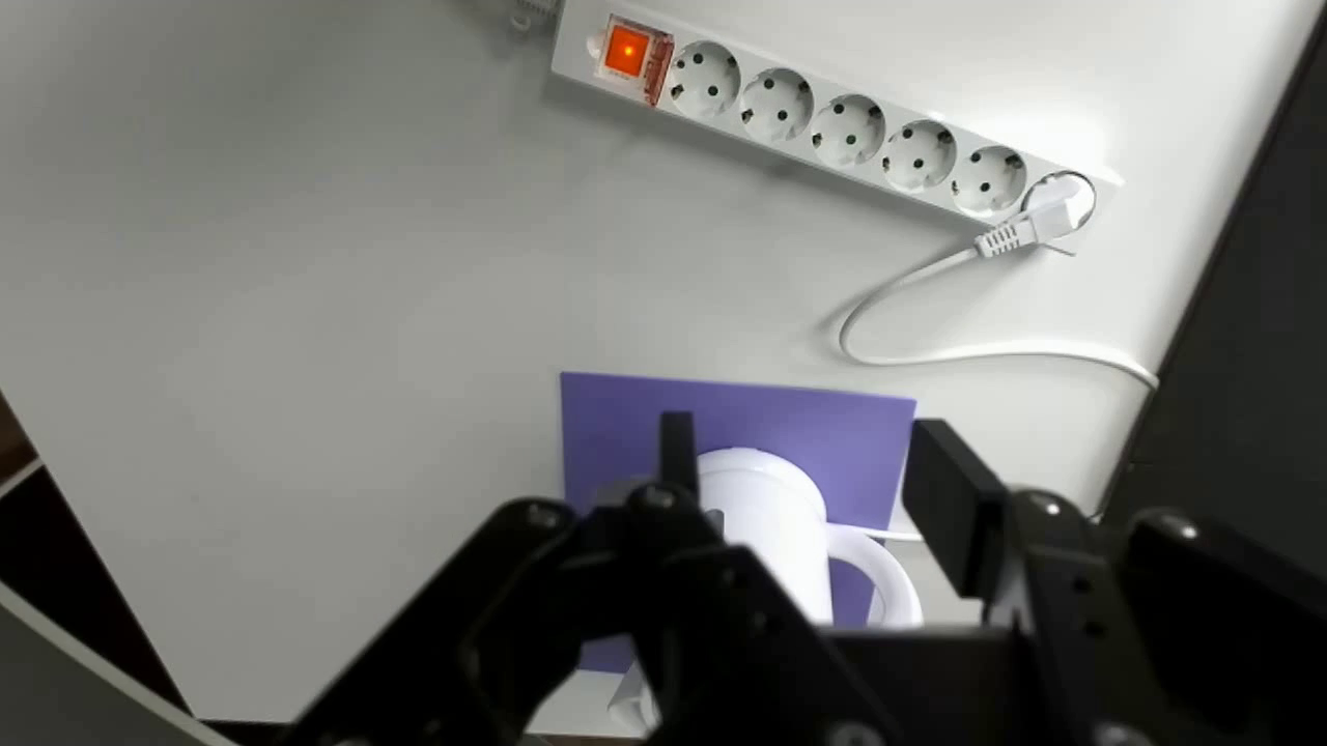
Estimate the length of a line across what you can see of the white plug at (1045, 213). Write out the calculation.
True size ≈ 6.9 cm
Edges: (983, 255), (1091, 183)
Apparent size = sqrt((1091 - 983)^2 + (255 - 183)^2) = 130 px
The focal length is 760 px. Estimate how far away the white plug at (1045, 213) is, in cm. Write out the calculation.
Depth = focal length * true size / apparent size = 760 * 6.9 / 130 = 40.3 cm
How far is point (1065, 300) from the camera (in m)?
0.502
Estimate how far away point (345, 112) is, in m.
0.481
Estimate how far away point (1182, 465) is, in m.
0.528
